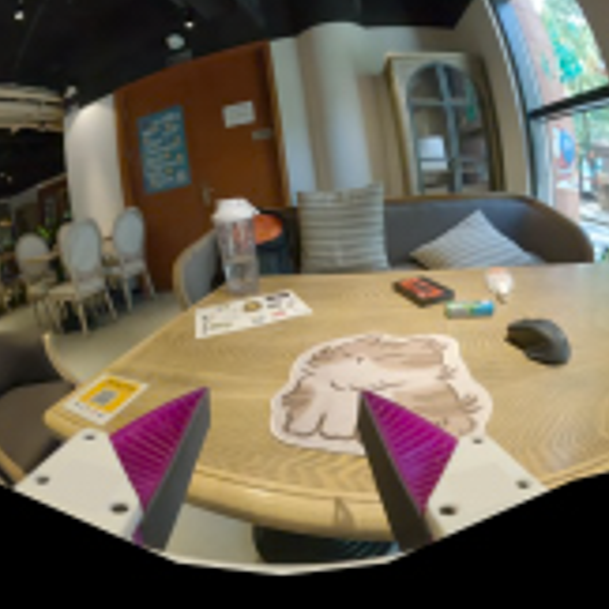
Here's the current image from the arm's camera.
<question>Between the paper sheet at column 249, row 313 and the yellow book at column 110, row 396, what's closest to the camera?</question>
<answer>the yellow book</answer>
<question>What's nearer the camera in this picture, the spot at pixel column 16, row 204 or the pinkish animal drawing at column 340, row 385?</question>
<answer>the pinkish animal drawing at column 340, row 385</answer>
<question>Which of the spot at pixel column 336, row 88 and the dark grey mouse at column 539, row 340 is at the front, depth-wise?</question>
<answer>the dark grey mouse at column 539, row 340</answer>
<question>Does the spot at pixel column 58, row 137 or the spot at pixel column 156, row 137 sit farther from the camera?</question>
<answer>the spot at pixel column 58, row 137</answer>
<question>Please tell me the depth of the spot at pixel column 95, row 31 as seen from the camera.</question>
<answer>1.69 m</answer>
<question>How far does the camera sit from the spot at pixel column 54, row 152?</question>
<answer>3.48 m</answer>
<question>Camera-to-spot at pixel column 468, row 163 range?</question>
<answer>2.22 m</answer>
